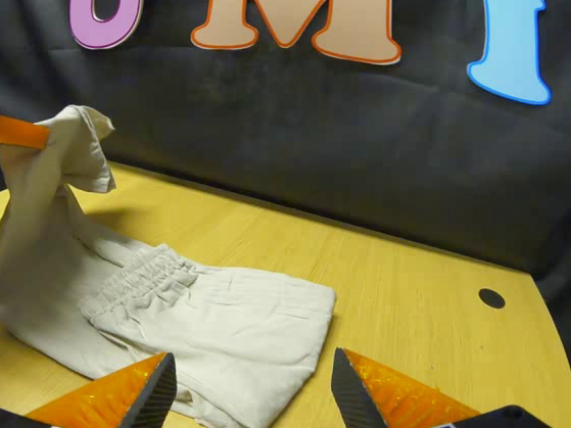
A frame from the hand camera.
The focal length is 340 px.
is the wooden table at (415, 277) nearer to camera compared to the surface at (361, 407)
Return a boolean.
false
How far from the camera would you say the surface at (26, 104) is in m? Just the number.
0.645
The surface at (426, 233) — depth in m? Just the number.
0.578
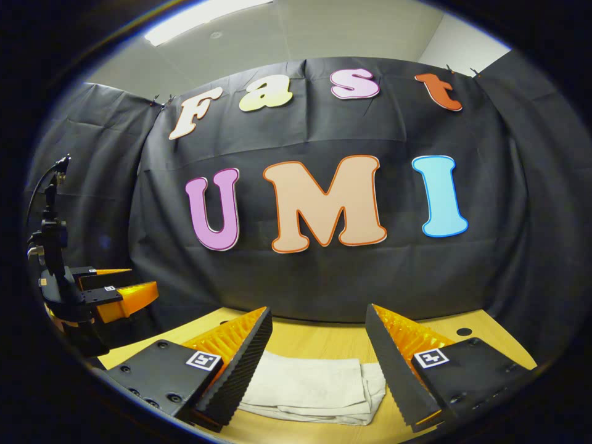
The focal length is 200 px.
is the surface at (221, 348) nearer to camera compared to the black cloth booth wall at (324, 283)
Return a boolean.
true
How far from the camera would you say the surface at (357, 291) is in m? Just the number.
0.551
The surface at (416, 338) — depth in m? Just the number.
0.076
